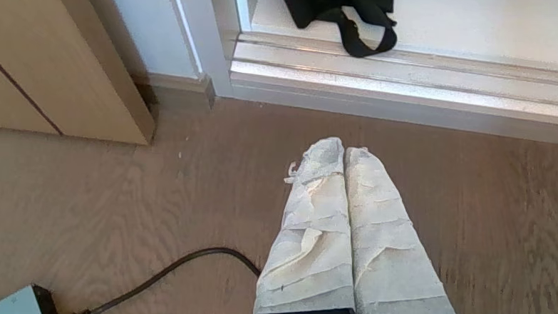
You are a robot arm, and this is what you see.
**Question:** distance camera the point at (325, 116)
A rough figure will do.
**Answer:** The camera is 34 in from the point at (325, 116).

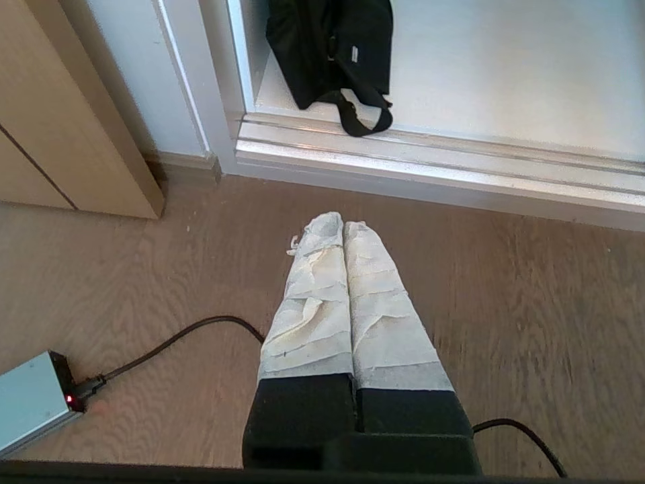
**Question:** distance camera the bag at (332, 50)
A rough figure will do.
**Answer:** The camera is 32 in from the bag at (332, 50).

